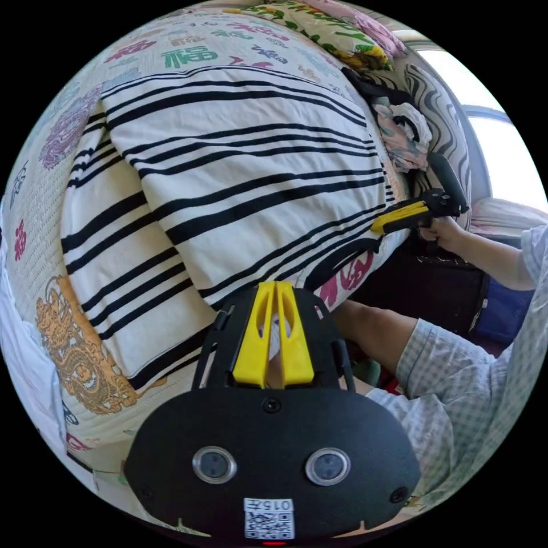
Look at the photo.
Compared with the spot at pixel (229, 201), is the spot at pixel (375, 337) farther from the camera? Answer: yep
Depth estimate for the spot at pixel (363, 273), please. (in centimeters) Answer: 30.3 centimeters
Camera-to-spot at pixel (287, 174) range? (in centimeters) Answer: 15.9 centimeters
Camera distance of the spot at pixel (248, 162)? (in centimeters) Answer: 13.5 centimeters
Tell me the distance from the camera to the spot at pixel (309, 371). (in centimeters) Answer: 6.2 centimeters
